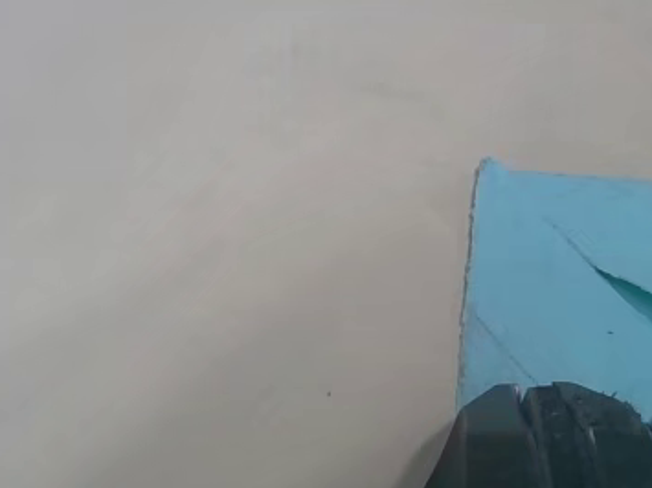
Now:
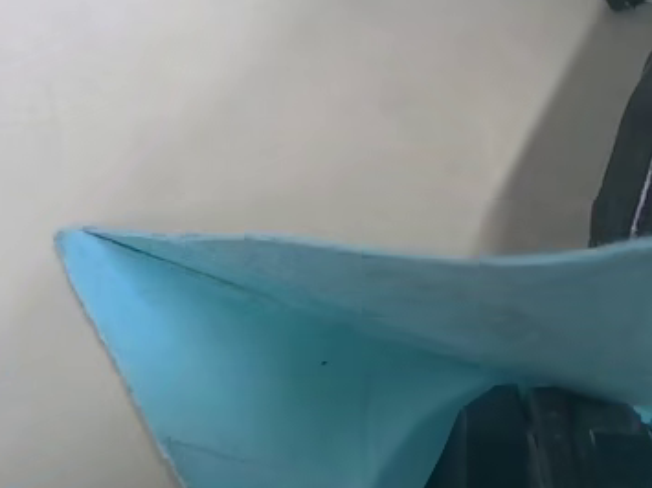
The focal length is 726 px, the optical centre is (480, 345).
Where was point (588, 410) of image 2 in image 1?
on the gripper
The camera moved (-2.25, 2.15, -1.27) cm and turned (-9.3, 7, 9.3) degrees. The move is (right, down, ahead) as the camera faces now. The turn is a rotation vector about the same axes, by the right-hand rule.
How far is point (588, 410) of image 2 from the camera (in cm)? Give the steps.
Match in image 1: it moves with the camera, so can't triangulate
Estimated depth ≈ 7.0 cm
